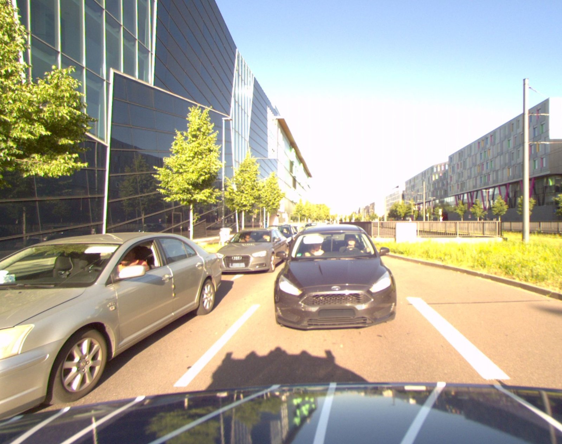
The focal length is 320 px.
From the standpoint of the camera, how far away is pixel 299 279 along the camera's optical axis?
466cm

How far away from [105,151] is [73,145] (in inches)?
413

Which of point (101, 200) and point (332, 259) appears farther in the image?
point (101, 200)

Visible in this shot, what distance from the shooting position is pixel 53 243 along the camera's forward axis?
15290 millimetres

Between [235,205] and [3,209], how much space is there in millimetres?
15282

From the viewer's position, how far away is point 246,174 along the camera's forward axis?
27.7 meters

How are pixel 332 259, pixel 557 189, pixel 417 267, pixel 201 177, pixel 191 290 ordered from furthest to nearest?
pixel 557 189 → pixel 201 177 → pixel 417 267 → pixel 332 259 → pixel 191 290

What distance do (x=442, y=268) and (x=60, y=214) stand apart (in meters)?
15.8

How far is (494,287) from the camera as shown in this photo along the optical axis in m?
6.97

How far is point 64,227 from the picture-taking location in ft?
52.0

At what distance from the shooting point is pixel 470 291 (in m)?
6.78

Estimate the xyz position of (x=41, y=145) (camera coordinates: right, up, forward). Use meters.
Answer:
(-5.67, 1.85, 8.93)

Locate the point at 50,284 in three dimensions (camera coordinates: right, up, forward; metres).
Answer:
(-2.86, -0.79, 4.66)

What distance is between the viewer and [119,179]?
1929 cm

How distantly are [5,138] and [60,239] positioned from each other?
870cm

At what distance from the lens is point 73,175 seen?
27.9 feet

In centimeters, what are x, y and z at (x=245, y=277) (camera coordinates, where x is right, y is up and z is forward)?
(-98, -175, 1035)

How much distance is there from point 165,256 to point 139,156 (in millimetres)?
17956

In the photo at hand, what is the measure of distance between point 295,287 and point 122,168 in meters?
18.1

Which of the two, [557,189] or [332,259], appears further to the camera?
[557,189]

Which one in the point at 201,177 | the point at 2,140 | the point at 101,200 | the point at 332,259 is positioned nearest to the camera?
the point at 332,259

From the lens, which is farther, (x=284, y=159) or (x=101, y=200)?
(x=284, y=159)

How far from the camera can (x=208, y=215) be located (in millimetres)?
31324
